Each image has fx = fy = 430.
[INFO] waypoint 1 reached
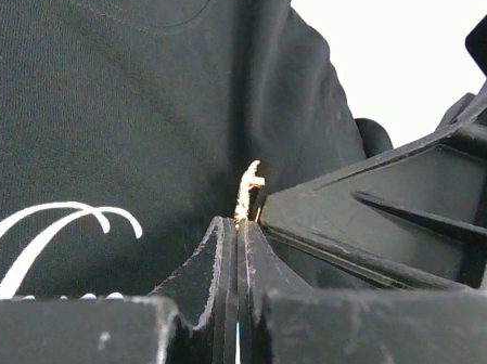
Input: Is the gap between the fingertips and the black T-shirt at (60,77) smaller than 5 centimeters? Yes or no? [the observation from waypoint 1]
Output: no
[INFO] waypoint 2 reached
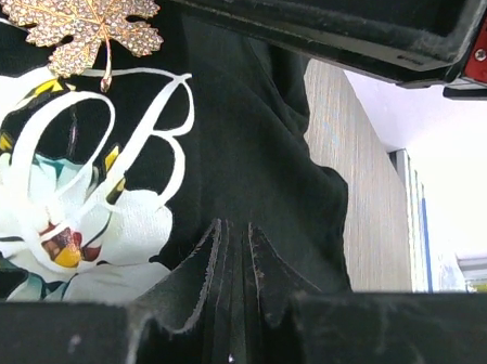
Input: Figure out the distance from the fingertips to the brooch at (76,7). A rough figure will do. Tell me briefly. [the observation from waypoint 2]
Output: Approximately 8 centimeters.
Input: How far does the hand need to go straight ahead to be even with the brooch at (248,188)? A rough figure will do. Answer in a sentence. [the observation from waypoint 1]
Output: It's 3 centimeters.
